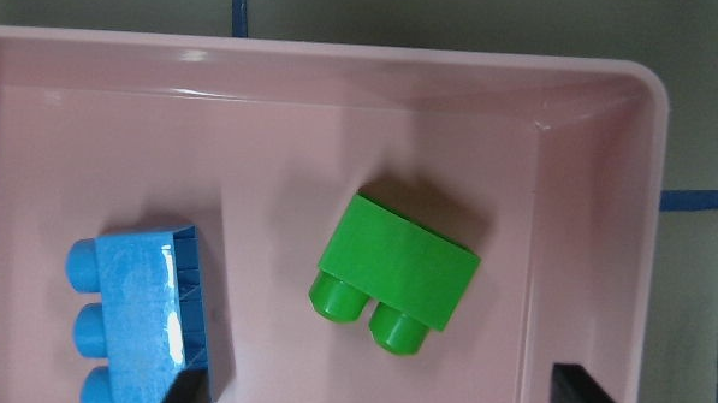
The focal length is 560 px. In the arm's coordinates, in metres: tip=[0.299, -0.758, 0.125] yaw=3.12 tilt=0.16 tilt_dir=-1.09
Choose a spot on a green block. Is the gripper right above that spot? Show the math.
Green block: at (383, 258)
Spot straight below the gripper: (378, 309)
Gap right in the image: about 0.002 m
Gap up in the image: about 0.024 m
Image right, in the arm's axes = (cos(yaw), sin(yaw)) = (cos(3.12), sin(3.12)) = (-1.000, 0.022)
Image up, in the arm's axes = (-sin(yaw), cos(yaw)) = (-0.022, -1.000)
Move = gap right * image right + gap up * image up = 0.002 * (-1.000, 0.022) + 0.024 * (-0.022, -1.000) = (-0.003, -0.024) m
Target = tip + move = (0.299, -0.758) + (-0.003, -0.024) = (0.296, -0.782) m
Distance to move = sqrt((-0.003)^2 + (-0.024)^2) = 0.024 m
Lined up (within 0.02 m)? 0.024 >= 0.02, so no
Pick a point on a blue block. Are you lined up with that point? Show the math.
Blue block: at (144, 326)
Spot straight below the gripper: (378, 309)
Gap right in the image: about -0.105 m
Gap up in the image: about -0.005 m
Image right, in the arm's axes = (cos(yaw), sin(yaw)) = (cos(3.12), sin(3.12)) = (-1.000, 0.022)
Image up, in the arm's axes = (-sin(yaw), cos(yaw)) = (-0.022, -1.000)
Move = gap right * image right + gap up * image up = -0.105 * (-1.000, 0.022) + (-0.005) * (-0.022, -1.000) = (0.105, 0.003) m
Target = tip + move = (0.299, -0.758) + (0.105, 0.003) = (0.404, -0.755) m
Distance to move = sqrt(0.105^2 + 0.003^2) = 0.105 m
Lined up (within 0.02 m)? 0.105 >= 0.02, so no
